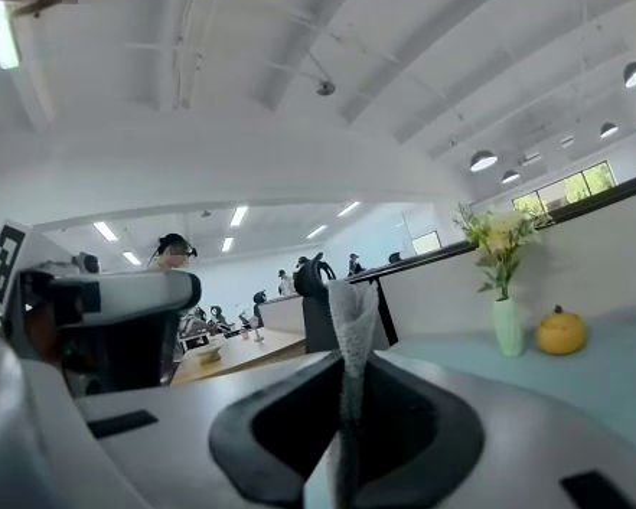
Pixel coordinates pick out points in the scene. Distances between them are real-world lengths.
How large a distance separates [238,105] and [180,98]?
763 millimetres

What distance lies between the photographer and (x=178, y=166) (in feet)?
6.764

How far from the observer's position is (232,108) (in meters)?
2.422

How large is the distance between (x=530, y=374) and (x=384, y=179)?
3748 millimetres

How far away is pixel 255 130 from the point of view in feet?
8.341

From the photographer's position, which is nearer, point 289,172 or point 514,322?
point 514,322

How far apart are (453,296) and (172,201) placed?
246.1 cm

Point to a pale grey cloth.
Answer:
(354, 326)

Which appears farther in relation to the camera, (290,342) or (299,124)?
(299,124)

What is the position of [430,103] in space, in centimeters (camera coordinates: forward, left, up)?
(313.0, -200.3, 282.8)

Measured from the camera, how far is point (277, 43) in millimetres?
1799

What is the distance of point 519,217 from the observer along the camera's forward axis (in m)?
0.294

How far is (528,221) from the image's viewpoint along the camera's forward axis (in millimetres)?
282

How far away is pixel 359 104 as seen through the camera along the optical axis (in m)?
2.991

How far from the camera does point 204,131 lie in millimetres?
2223

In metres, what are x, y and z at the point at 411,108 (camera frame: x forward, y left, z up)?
(3.247, -1.650, 2.696)

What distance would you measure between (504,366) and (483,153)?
379.5 centimetres

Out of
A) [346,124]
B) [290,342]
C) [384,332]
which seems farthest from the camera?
[346,124]
